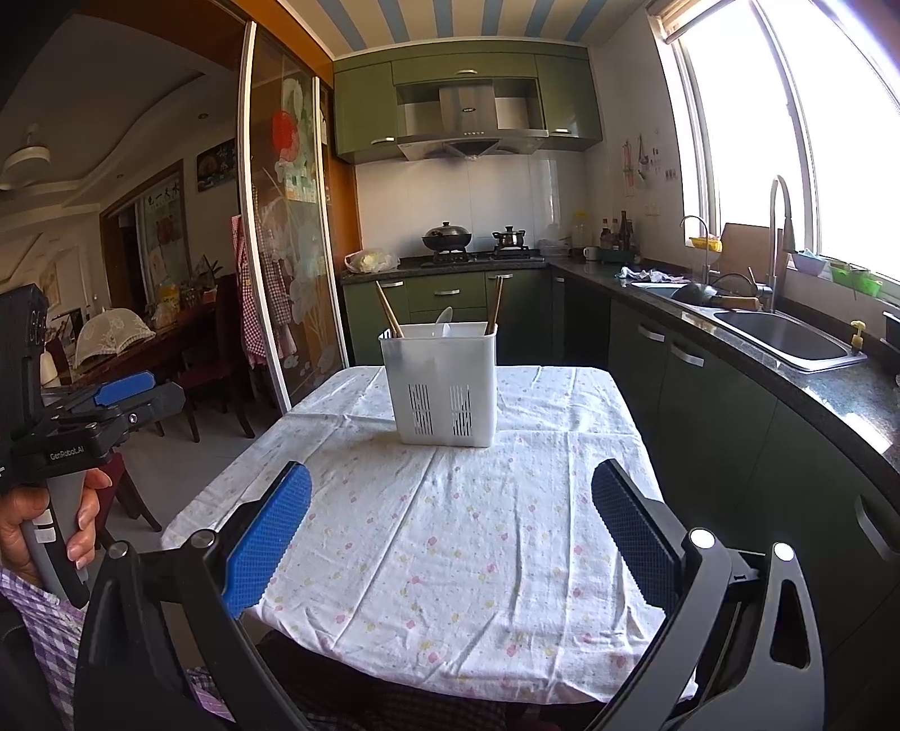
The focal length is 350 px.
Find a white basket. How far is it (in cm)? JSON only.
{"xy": [442, 382], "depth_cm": 42.5}
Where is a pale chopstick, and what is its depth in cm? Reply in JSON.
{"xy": [398, 333], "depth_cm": 45.6}
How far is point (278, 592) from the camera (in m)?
0.251
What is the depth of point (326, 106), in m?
1.649
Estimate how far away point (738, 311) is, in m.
0.701
